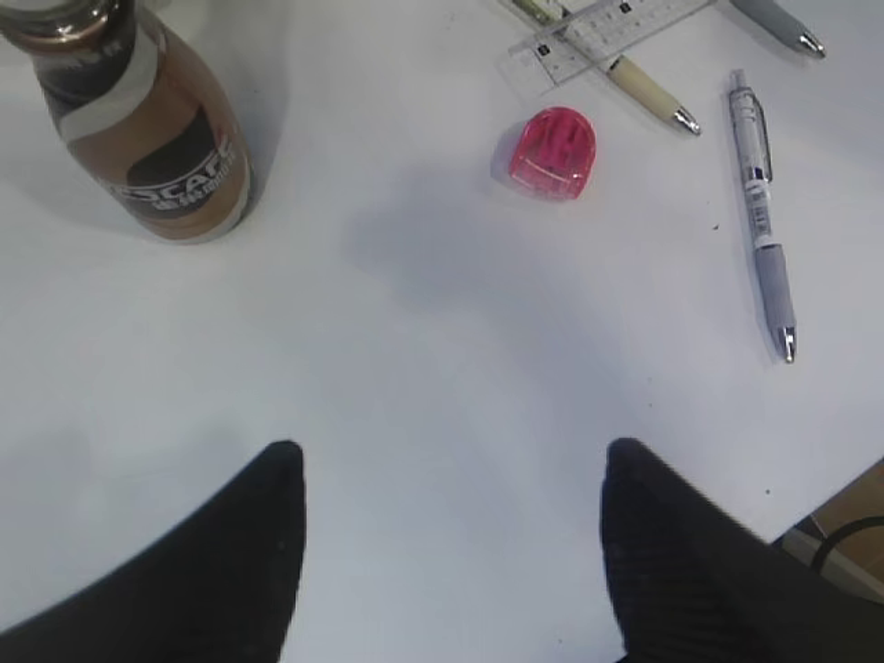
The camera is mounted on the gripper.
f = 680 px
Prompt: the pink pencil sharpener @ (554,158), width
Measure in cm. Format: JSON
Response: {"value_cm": 3.5}

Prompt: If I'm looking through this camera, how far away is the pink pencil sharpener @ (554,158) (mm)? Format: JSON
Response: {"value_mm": 319}

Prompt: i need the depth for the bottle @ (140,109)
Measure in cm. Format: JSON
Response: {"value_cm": 21.5}

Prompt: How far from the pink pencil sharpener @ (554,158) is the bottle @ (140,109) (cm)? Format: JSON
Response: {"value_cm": 18.0}

